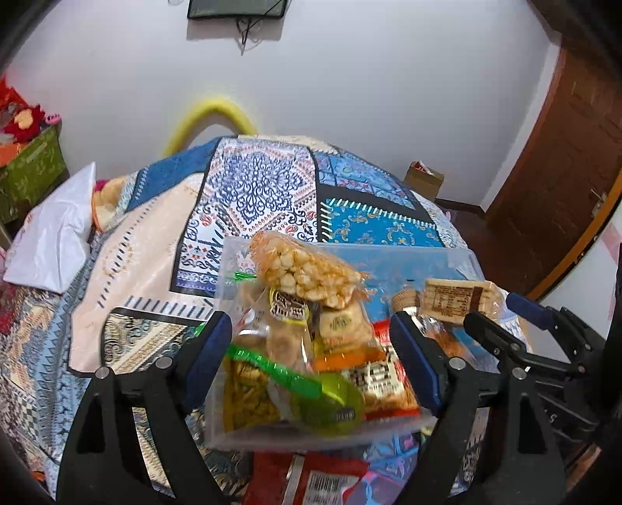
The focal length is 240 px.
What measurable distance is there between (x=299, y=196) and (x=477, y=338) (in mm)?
268

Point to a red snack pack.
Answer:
(311, 482)

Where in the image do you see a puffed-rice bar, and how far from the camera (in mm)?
(307, 272), 158 mm

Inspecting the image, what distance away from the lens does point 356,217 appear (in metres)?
0.33

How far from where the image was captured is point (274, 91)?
0.90m

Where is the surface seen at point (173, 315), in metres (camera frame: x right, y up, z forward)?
(-0.142, -0.066, 0.211)

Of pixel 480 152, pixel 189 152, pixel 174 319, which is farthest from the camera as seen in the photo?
pixel 480 152

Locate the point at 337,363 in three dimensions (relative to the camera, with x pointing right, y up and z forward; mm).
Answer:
(17, -74, 145)

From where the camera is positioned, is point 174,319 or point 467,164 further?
point 467,164

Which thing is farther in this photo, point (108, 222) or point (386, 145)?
point (386, 145)

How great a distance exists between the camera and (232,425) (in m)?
0.13

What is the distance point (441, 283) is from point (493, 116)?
5.633 ft

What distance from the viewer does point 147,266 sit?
220 millimetres

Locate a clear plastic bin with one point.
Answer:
[389,256]

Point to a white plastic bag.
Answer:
(55, 237)

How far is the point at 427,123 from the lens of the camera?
1123 mm

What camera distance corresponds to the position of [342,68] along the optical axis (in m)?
0.85

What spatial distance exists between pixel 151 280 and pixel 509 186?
2222 millimetres

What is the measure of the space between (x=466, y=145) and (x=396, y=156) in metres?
0.57

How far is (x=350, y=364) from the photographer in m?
0.14

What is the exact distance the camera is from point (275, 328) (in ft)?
0.46
